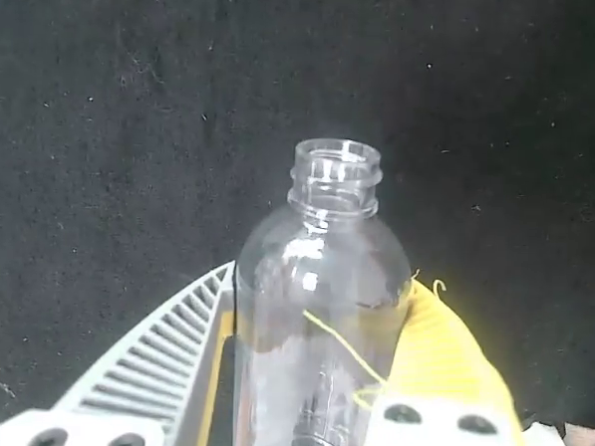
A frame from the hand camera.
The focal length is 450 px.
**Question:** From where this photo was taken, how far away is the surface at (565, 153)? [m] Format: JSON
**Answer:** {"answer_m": 0.163}

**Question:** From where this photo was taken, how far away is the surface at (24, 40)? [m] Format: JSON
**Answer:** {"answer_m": 0.174}

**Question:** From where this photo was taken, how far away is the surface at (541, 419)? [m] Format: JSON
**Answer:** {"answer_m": 0.198}

